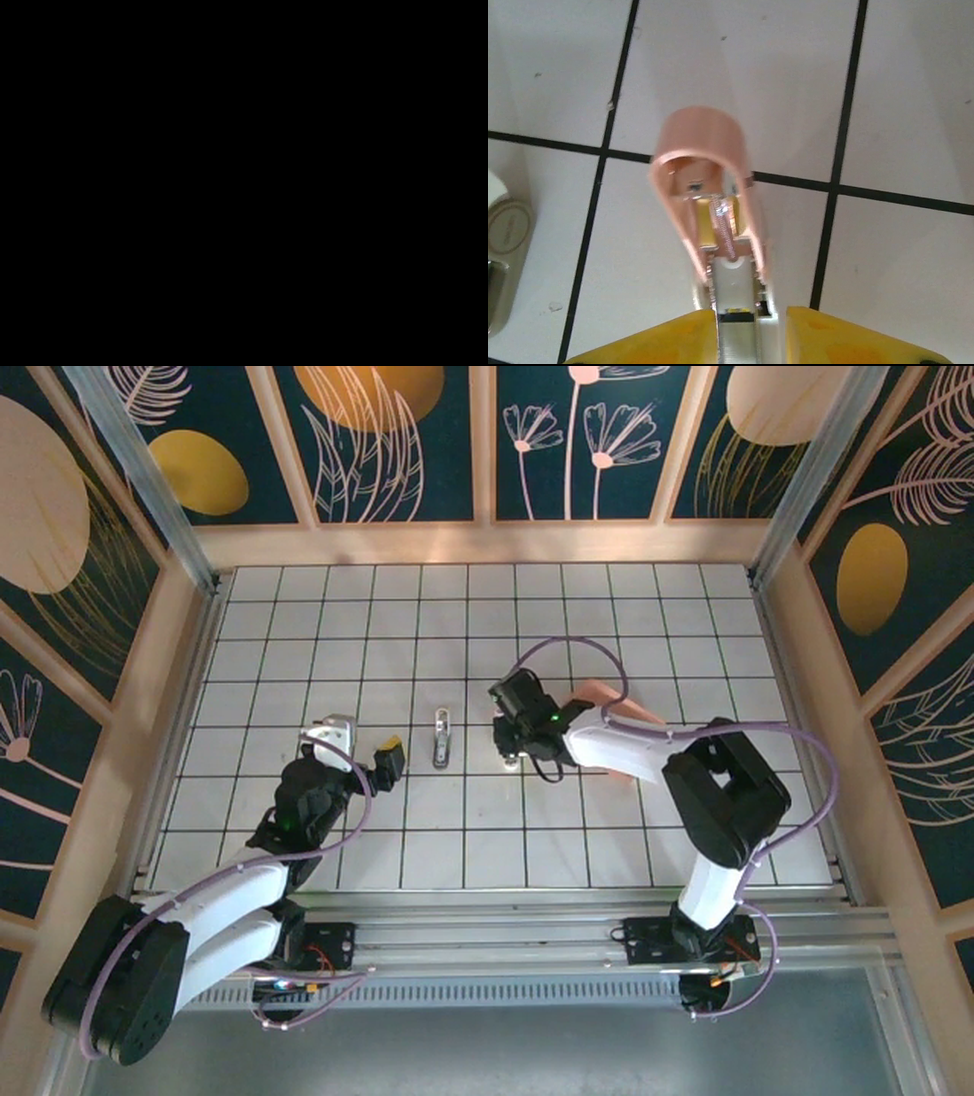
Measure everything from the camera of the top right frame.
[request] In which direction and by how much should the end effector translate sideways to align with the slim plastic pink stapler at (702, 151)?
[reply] 0.010 meters to the left.
